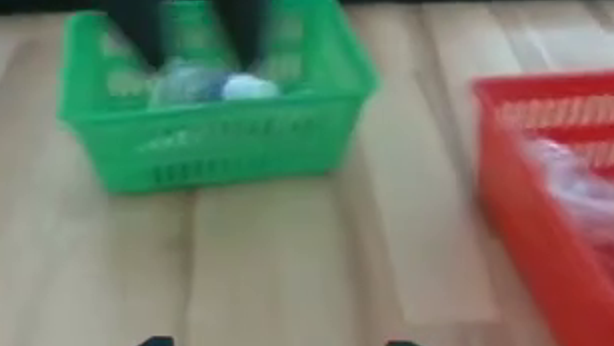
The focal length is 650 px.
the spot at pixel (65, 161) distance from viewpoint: 0.36 m
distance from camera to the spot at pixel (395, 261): 0.31 m
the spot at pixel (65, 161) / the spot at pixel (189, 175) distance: 0.08 m
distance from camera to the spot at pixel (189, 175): 0.33 m
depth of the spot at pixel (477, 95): 0.32 m
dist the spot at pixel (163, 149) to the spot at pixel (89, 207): 0.05 m
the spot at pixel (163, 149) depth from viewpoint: 0.32 m
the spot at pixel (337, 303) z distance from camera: 0.29 m
